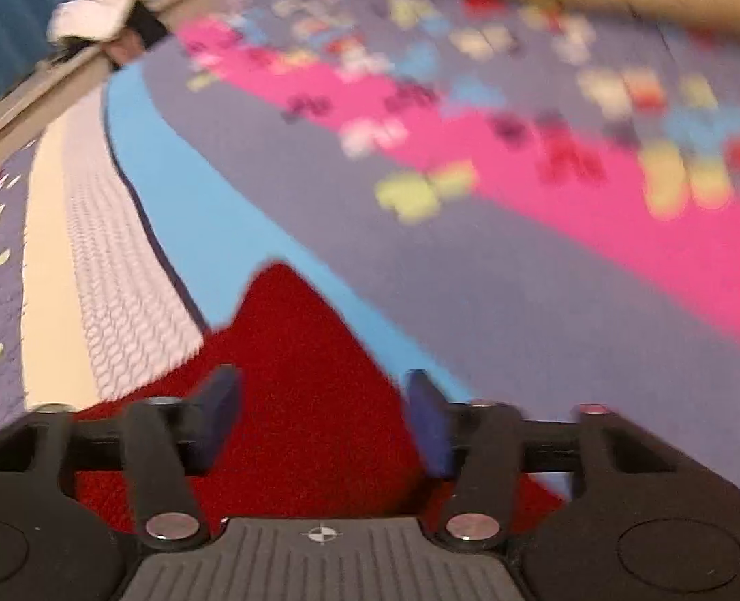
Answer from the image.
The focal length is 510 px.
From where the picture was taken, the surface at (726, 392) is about 8.2 in away.
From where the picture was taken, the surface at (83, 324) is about 17.5 in away.
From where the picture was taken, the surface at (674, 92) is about 14.5 in away.
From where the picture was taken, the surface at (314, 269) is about 14.9 in away.
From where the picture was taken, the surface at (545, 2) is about 22.2 in away.
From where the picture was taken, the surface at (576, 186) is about 13.3 in away.
